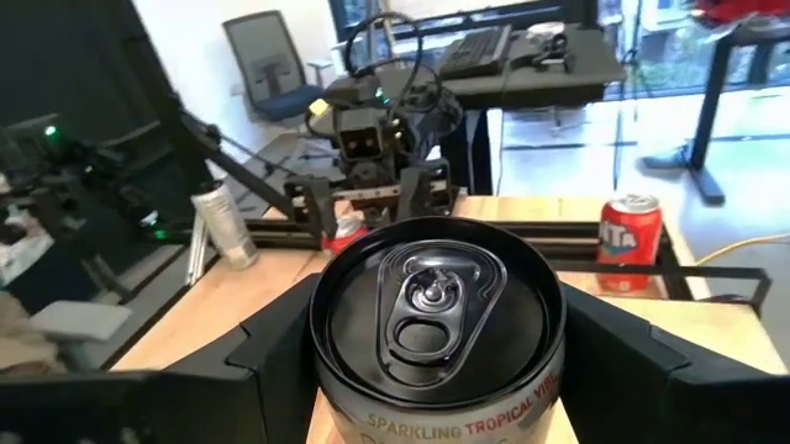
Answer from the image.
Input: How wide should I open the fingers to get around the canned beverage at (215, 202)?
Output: 5.8 cm.
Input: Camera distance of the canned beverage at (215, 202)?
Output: 63.9 cm.
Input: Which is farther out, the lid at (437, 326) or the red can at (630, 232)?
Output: The red can.
